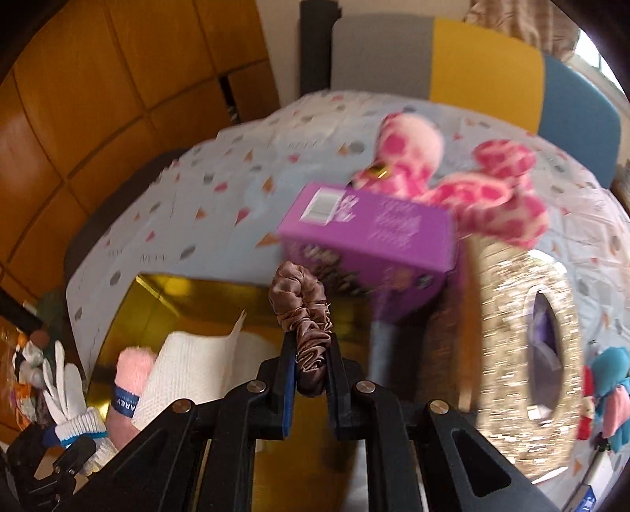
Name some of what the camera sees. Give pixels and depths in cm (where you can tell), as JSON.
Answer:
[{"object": "blue plush", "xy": [610, 394]}, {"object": "purple box", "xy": [374, 236], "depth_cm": 14.7}, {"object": "pink spotted plush", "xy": [453, 177], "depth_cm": 20.5}, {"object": "ornate gold container", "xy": [512, 355]}, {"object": "brown satin scrunchie", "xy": [303, 315], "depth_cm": 11.6}]

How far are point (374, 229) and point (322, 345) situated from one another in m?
0.083

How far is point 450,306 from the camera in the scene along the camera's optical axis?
0.137m

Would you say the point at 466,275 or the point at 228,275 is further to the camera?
the point at 228,275

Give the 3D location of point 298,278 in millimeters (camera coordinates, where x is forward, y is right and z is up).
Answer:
(123, -6, -2)

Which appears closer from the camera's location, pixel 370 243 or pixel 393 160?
pixel 370 243

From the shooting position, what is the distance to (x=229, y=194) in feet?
1.216

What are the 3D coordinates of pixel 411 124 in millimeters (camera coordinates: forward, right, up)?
(183, 98, 144)

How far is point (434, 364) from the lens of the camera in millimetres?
139

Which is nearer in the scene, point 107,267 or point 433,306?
point 433,306

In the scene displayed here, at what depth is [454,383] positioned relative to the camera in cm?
10.4

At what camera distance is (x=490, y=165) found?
170mm

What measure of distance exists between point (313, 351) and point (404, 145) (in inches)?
7.72

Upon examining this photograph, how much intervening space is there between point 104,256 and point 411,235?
21.71 inches

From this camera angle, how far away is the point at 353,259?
6.10 inches

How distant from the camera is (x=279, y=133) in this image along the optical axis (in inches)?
17.83

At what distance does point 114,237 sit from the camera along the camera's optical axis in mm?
408

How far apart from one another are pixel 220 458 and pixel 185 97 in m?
1.120
